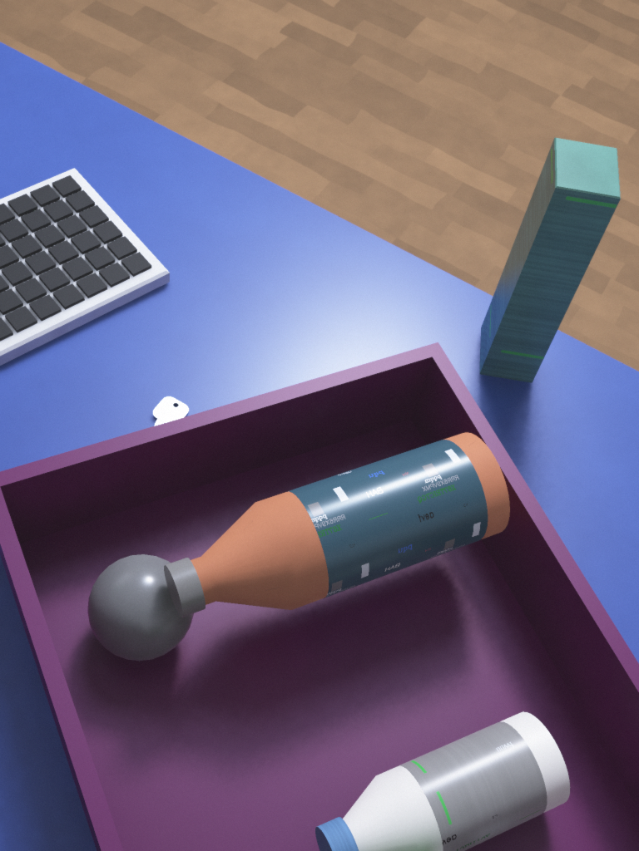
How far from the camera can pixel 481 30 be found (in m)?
2.32

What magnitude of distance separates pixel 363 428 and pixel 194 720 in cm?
23.0

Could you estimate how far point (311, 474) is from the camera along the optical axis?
2.372 ft

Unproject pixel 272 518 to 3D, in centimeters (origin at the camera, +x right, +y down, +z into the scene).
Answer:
(-2.6, 5.1, 58.5)

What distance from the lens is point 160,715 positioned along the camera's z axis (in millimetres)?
619

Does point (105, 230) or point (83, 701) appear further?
point (105, 230)

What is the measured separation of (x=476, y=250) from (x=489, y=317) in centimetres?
119.4

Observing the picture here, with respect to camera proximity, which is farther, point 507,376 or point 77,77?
point 77,77

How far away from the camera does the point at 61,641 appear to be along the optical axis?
2.090ft

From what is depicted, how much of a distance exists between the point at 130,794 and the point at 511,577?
10.51 inches

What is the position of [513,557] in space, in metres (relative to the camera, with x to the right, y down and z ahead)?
(0.122, 0.083, 0.675)

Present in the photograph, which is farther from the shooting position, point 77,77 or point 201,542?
point 77,77

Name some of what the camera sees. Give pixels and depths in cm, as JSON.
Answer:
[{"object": "ball", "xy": [136, 609], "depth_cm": 59.3}]

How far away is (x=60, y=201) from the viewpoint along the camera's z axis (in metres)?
0.81

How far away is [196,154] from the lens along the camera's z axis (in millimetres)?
886

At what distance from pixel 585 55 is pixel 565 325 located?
77.8 cm

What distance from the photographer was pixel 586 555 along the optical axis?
2.353 ft

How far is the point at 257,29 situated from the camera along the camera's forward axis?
2.23 m
